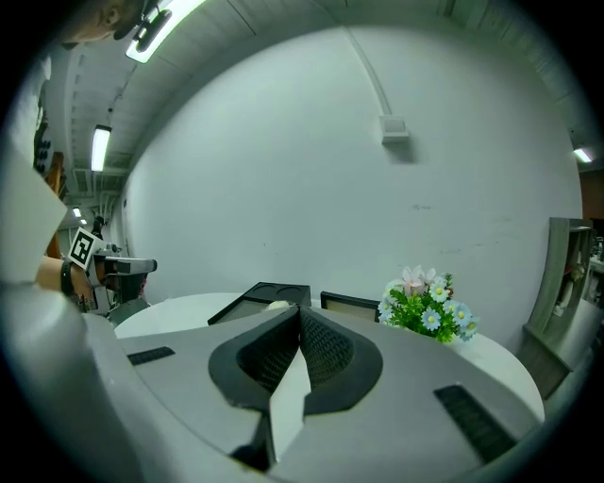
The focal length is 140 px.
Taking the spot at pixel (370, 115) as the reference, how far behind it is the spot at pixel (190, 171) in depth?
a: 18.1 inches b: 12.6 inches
b
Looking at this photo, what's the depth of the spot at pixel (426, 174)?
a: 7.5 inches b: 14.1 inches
b
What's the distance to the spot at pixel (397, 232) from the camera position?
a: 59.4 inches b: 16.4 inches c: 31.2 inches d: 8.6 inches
b
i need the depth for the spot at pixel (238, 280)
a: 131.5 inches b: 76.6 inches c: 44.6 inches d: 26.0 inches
d
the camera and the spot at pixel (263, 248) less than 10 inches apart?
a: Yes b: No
b
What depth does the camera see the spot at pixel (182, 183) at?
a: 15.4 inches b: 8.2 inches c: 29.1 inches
c
